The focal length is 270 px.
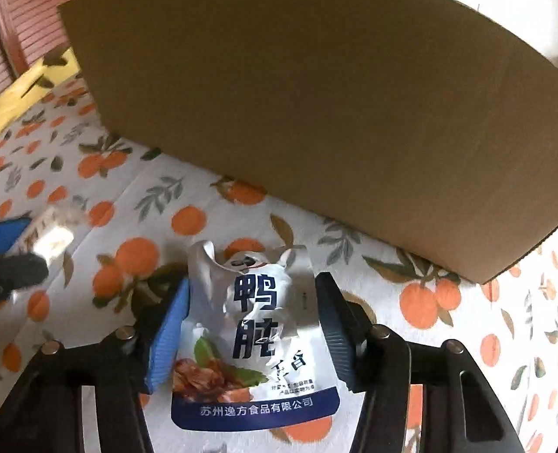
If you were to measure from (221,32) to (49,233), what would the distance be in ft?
0.371

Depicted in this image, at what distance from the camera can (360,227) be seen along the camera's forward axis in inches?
5.60

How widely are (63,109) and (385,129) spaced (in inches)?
12.74

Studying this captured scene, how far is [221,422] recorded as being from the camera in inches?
3.03

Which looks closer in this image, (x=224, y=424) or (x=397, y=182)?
(x=224, y=424)

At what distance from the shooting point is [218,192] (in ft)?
0.511

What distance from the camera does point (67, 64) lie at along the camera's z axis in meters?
0.349

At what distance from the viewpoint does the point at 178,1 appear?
0.229 ft

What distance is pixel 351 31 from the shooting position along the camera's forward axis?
0.063 metres

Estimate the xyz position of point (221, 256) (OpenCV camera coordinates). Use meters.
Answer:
(-0.029, 0.015, 0.134)

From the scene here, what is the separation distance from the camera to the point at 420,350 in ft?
0.238

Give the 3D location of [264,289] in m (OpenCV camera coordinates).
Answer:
(-0.006, 0.025, 0.106)

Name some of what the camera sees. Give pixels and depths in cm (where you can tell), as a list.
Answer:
- white duck-snack pouch (258, 333): 9.8 cm
- orange-print tablecloth (476, 316)

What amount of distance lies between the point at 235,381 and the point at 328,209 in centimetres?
9.6

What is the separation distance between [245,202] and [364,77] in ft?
0.323

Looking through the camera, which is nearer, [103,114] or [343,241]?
[343,241]

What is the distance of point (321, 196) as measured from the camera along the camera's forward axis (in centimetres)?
13.7

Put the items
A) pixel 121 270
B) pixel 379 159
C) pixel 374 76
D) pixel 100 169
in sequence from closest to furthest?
pixel 374 76 < pixel 379 159 < pixel 121 270 < pixel 100 169
